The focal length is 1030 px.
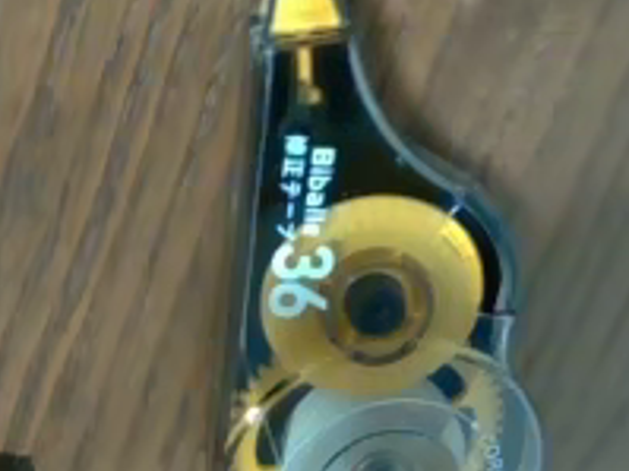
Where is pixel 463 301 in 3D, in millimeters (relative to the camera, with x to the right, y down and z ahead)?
(20, 9, 136)

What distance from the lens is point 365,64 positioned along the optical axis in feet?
0.426

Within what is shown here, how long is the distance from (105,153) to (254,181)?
0.80 inches

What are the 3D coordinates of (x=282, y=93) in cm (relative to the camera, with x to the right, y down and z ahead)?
(-0.4, -1.7, 11.8)

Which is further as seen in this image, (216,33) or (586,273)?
(586,273)

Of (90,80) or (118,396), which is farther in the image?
(118,396)

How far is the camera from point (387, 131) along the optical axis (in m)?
0.122

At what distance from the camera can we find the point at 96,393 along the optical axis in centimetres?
14.7

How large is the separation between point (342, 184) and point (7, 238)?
0.145 ft

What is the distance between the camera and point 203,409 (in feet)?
0.498

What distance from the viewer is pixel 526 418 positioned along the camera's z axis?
0.479ft

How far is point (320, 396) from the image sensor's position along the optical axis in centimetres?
13.7

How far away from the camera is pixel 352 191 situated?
12.4 cm

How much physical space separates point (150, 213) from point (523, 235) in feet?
0.172

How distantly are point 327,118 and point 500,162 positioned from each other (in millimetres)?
32

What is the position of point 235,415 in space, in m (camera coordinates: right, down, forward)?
(-0.010, 0.023, 0.137)

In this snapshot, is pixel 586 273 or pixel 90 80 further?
pixel 586 273

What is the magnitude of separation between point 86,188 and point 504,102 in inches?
2.19

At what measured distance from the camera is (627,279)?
0.502ft

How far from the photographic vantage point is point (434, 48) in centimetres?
13.0
